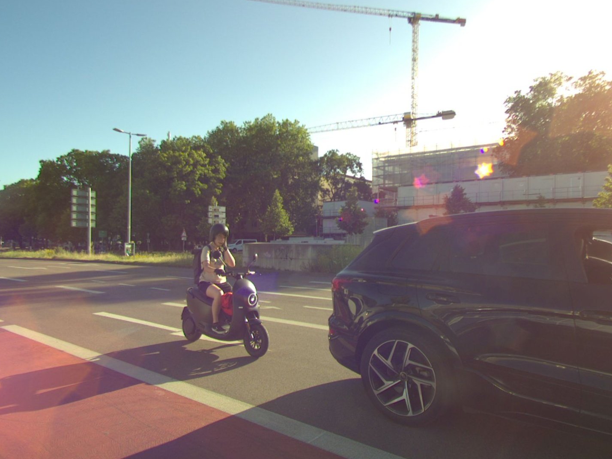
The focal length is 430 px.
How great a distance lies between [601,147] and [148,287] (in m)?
53.7

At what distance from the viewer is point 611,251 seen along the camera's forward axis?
326cm

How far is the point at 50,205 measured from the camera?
255ft

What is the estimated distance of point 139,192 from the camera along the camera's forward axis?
56798mm

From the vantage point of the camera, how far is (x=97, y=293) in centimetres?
1200

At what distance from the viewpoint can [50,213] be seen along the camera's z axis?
258ft

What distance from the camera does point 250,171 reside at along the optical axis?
79379 millimetres

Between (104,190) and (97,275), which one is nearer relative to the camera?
(97,275)

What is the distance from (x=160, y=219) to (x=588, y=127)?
57697 mm

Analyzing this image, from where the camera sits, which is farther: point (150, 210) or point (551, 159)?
point (150, 210)

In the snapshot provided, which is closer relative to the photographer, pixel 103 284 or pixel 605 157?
pixel 103 284

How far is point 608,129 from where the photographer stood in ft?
162

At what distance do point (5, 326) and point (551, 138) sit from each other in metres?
58.3

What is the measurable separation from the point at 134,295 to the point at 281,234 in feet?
97.3

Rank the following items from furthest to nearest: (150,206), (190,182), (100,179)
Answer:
(100,179)
(190,182)
(150,206)

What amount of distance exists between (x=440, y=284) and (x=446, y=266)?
0.56 ft

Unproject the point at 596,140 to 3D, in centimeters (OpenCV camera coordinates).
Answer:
(3322, -996, 4990)

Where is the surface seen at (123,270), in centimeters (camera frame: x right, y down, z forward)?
(-908, 198, 2095)

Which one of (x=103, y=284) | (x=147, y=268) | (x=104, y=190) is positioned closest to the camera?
(x=103, y=284)

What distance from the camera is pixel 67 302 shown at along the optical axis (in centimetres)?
1008

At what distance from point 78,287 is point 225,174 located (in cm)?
6231

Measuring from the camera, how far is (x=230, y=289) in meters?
5.83

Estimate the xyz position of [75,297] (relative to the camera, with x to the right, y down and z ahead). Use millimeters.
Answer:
(-6035, 1731, 10983)
